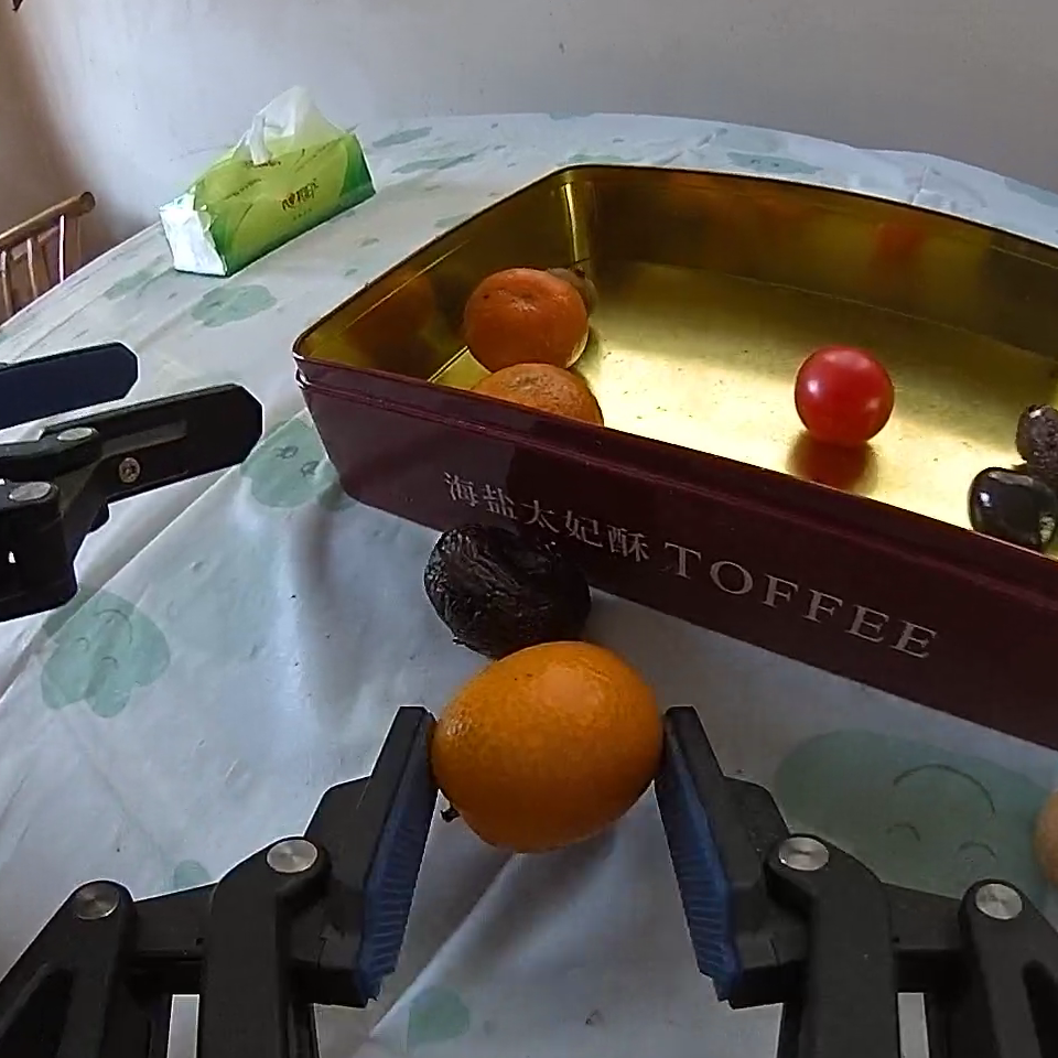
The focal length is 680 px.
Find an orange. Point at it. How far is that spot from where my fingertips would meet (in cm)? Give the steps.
Where the fingertips would meet: pixel (552, 742), depth ≈ 12.9 cm
Orange: pixel (547, 746), depth ≈ 10.0 cm
Ahead = object depth − fingertip depth = 10.0 − 12.9 = -2.9 cm
Right of the fingertips ≈ -0.1 cm
Down from the fingertips ≈ -0.7 cm
Straight-line distance = √(ahead² + right² + down²) = √((-2.9)² + (-0.1)² + (-0.7)²) = 3.0 cm
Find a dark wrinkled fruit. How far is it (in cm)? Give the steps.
Location: (504, 592)
Opposite edges: (426, 564), (583, 627)
Size in pixels = √((583 − 426)² + (627 − 564)²) = 169 px
True size ≈ 3.7 cm
Depth = focal length × true size / size in pixels = 680 × 3.7 / 169 = 14.9 cm
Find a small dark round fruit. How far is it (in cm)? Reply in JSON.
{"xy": [1055, 443], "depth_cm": 15.0}
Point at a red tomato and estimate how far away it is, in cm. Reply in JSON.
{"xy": [840, 382], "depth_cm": 17.6}
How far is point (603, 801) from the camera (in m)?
0.10
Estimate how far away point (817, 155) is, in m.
0.39
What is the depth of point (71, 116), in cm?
143.5
